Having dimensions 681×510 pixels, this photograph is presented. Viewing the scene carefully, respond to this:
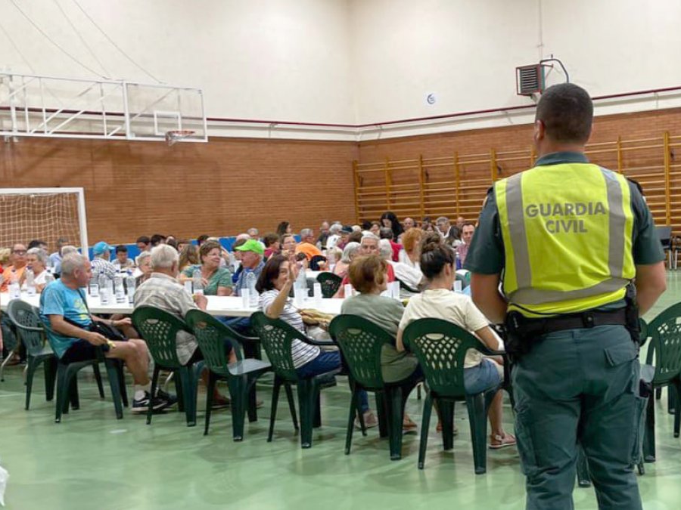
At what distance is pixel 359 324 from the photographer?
15.8 ft

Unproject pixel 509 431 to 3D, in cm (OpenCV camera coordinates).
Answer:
(111, 116, 533)

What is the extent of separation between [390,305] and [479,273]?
2474 mm

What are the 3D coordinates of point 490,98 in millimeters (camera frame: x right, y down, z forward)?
(3372, -3516, 18253)

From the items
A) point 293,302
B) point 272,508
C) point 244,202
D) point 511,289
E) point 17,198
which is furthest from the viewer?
point 244,202

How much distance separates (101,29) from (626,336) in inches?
589

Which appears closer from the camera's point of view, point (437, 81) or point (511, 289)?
point (511, 289)

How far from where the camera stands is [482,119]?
725 inches

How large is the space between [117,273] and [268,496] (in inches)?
244

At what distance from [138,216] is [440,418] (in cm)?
1235

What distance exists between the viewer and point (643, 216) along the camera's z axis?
2.50 metres

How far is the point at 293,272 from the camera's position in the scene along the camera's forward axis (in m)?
5.72

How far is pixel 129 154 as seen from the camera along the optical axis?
16.2m

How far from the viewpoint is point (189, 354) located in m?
6.04

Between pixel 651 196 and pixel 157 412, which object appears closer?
pixel 157 412

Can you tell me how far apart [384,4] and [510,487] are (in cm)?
1717

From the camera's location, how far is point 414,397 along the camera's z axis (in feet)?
21.6

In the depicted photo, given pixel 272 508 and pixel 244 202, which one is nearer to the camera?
pixel 272 508

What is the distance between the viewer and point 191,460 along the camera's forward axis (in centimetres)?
516

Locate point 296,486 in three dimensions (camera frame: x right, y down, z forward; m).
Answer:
(-0.25, 1.29, 4.53)

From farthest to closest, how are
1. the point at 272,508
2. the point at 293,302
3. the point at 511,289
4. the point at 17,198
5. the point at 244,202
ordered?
the point at 244,202 > the point at 17,198 > the point at 293,302 > the point at 272,508 > the point at 511,289

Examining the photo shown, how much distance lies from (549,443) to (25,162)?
1385 cm

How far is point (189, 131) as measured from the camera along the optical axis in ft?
54.4
